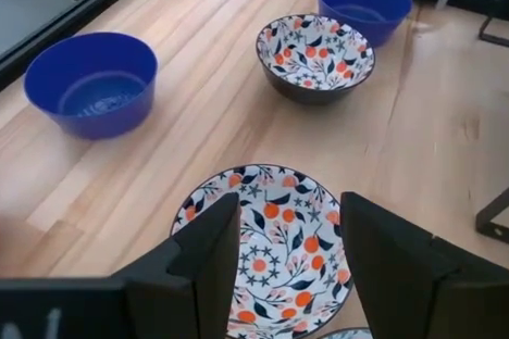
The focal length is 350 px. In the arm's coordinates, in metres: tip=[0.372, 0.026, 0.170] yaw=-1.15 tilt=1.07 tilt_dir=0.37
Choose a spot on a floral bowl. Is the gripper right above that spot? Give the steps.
Floral bowl: at (314, 54)
Spot straight below the gripper: (259, 332)
Gap right in the image ≈ 0.061 m
Gap up in the image ≈ 0.286 m
Image right, in the arm's axes = (cos(yaw), sin(yaw)) = (cos(-1.15), sin(-1.15)) = (0.408, -0.913)
Image up, in the arm's axes = (-sin(yaw), cos(yaw)) = (0.913, 0.408)
Move = gap right × image right + gap up × image up = 0.061 × (0.408, -0.913) + 0.286 × (0.913, 0.408) = (0.286, 0.061) m
Goal = tip + move = (0.372, 0.026) + (0.286, 0.061) = (0.658, 0.087) m
Length of the move = √(0.286² + 0.061²) = 0.292 m
Lined up (within 0.02 m)? 0.292 ≥ 0.02, so no
